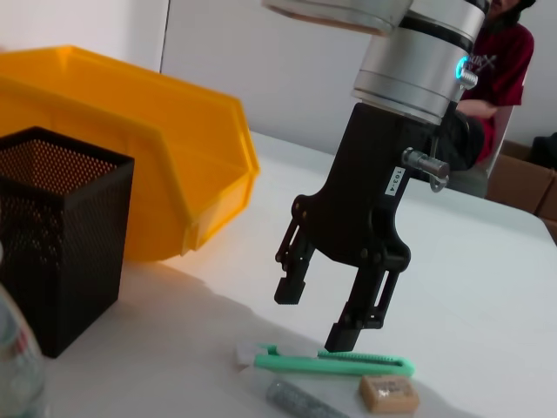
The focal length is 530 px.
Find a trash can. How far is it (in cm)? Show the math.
Pixel: (78, 260)
Endpoints: (67, 137), (67, 347)
Span in the image = 347 - 137 = 210 px
Physical span ~ 13.1 cm
Distance from the camera = focal length * physical span / span in the image = 530 * 13.1 / 210 = 33.1 cm
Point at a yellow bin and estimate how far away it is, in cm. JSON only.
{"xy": [184, 131], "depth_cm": 50.0}
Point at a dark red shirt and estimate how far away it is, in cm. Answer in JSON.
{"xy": [501, 56], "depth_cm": 210.3}
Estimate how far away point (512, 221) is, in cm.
70.4
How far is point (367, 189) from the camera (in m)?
0.304
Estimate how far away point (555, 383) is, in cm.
40.5
